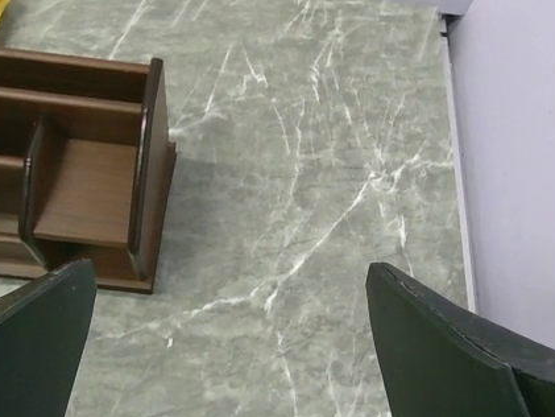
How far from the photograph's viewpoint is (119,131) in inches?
14.68

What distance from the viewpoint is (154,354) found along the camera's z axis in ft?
1.359

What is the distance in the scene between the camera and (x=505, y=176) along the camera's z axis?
50.6 cm

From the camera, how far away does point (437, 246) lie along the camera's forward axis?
49.5 centimetres

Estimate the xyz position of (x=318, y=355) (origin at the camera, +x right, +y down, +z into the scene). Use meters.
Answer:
(0.034, 0.123, 0.435)

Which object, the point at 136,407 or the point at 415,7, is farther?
the point at 415,7

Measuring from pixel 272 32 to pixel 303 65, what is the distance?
55mm

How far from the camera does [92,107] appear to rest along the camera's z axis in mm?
353

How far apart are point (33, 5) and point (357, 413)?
52.1 cm

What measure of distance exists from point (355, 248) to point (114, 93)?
25.0cm

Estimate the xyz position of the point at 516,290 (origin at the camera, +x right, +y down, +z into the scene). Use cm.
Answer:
(20.9, 7.2, 46.6)

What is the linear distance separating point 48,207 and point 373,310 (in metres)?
0.290

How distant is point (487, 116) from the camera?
55.4cm

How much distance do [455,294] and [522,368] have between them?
426mm

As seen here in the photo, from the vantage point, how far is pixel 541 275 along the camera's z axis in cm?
43.7

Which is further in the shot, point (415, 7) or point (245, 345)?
point (415, 7)

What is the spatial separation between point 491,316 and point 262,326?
0.221m

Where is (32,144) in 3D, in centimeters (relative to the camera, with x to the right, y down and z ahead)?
(-17.1, -4.5, 35.1)

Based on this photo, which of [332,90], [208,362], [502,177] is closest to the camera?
[208,362]

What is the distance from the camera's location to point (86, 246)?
409 mm

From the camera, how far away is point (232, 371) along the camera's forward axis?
0.419 metres

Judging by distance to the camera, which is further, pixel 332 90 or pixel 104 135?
pixel 332 90

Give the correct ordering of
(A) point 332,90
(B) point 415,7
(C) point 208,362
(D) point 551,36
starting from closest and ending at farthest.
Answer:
(C) point 208,362, (D) point 551,36, (A) point 332,90, (B) point 415,7
